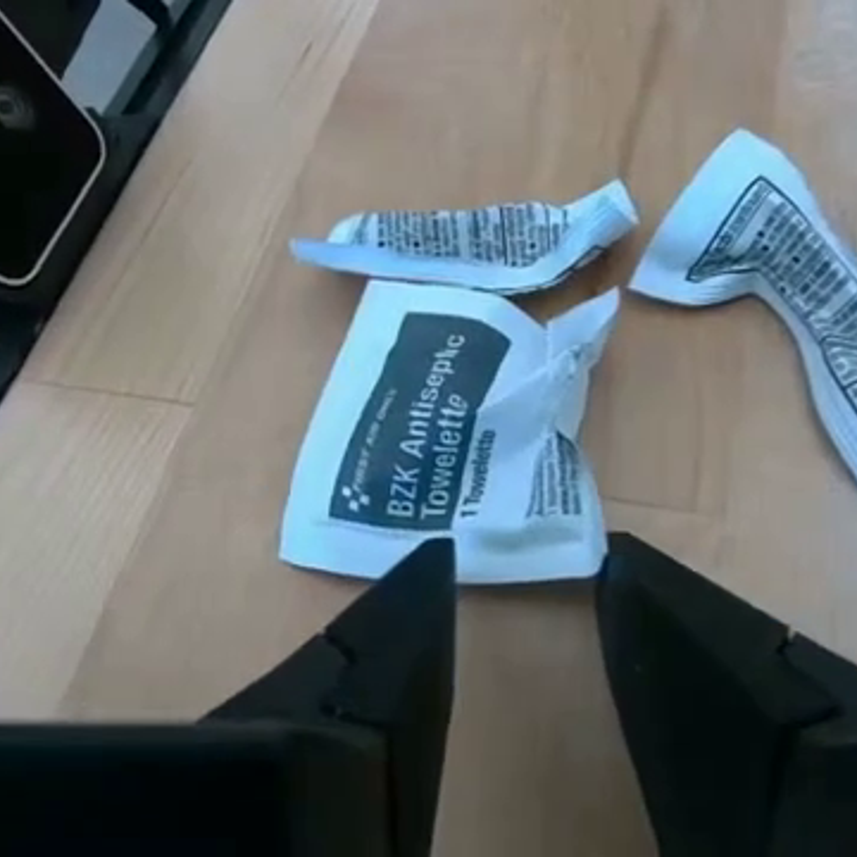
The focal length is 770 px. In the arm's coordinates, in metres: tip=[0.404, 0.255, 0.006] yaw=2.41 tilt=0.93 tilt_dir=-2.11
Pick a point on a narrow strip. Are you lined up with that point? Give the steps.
Narrow strip: at (470, 234)
Where the gripper would land if lowered vertically: (525, 561)
Gap right in the image ≈ -0.007 m
Gap up in the image ≈ 0.061 m
Image right, in the arm's axes = (cos(yaw), sin(yaw)) = (cos(2.41), sin(2.41)) = (-0.744, 0.668)
Image up, in the arm's axes = (-sin(yaw), cos(yaw)) = (-0.668, -0.744)
Move = gap right × image right + gap up × image up = -0.007 × (-0.744, 0.668) + 0.061 × (-0.668, -0.744) = (-0.036, -0.050) m
Goal = tip + move = (0.404, 0.255) + (-0.036, -0.050) = (0.368, 0.205) m
Length of the move = √((-0.036)² + (-0.050)²) = 0.062 m
Lined up (within 0.02 m)? 0.062 ≥ 0.02, so no
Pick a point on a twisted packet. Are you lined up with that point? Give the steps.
Twisted packet: at (846, 301)
Where the gripper would land if lowered vertically: (525, 561)
Gap right in the image ≈ 0.052 m
Gap up in the image ≈ 0.037 m
Image right, in the arm's axes = (cos(yaw), sin(yaw)) = (cos(2.41), sin(2.41)) = (-0.744, 0.668)
Image up, in the arm's axes = (-sin(yaw), cos(yaw)) = (-0.668, -0.744)
Move = gap right × image right + gap up × image up = 0.052 × (-0.744, 0.668) + 0.037 × (-0.668, -0.744) = (-0.063, 0.007) m
Goal = tip + move = (0.404, 0.255) + (-0.063, 0.007) = (0.341, 0.262) m
Length of the move = √((-0.063)² + 0.007²) = 0.063 m
Lined up (within 0.02 m)? 0.063 ≥ 0.02, so no
